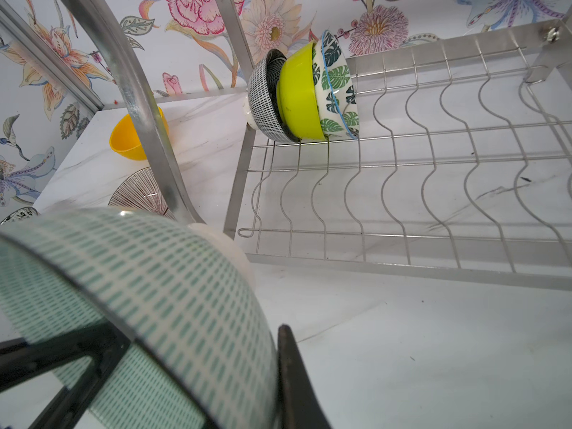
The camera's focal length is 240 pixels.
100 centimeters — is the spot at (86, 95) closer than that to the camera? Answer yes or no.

Yes.

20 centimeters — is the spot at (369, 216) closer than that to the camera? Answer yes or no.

No.

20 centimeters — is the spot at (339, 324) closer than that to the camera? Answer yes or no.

No.

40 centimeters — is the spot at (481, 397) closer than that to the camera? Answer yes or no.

Yes.

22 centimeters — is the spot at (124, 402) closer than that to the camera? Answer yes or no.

Yes.

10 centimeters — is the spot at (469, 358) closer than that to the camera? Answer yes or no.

No.

